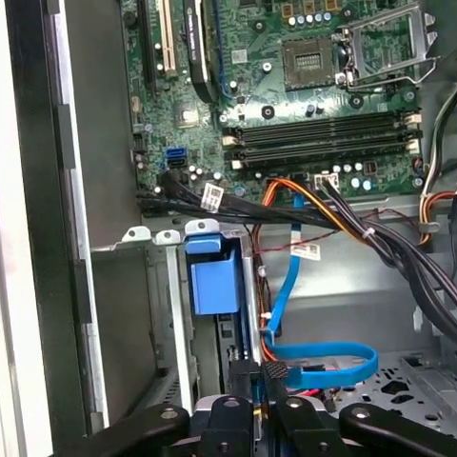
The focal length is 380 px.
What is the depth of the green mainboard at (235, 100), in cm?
32.6
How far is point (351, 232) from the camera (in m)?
0.27
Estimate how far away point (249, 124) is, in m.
0.33
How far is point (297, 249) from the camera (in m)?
0.28
